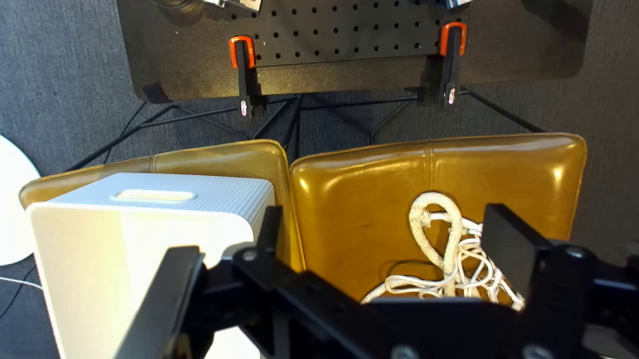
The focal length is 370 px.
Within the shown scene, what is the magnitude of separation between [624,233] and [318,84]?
5.163 ft

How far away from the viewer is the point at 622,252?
4.822 ft

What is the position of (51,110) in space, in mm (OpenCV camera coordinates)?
(-944, -246, 1297)

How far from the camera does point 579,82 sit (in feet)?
4.176

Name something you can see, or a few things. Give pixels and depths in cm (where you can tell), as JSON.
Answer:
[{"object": "orange chair", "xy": [344, 209], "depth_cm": 59.8}, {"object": "white ropes", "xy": [451, 265]}, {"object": "dark table", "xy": [189, 72], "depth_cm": 48.8}]

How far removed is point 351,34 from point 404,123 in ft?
2.887

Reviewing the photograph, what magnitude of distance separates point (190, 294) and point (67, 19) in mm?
1476

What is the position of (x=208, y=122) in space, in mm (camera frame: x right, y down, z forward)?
(-393, -204, 1310)

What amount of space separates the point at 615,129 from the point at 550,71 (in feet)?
3.700

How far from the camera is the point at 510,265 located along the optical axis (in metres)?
0.139

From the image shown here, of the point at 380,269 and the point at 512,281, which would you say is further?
the point at 380,269

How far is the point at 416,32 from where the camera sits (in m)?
0.459

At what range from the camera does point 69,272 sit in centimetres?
52.6

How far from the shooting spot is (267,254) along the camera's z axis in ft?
0.383

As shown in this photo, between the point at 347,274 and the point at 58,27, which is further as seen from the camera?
the point at 58,27

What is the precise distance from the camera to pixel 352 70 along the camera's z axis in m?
0.483

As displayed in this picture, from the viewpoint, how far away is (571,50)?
0.480 metres

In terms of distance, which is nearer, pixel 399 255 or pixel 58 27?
pixel 399 255
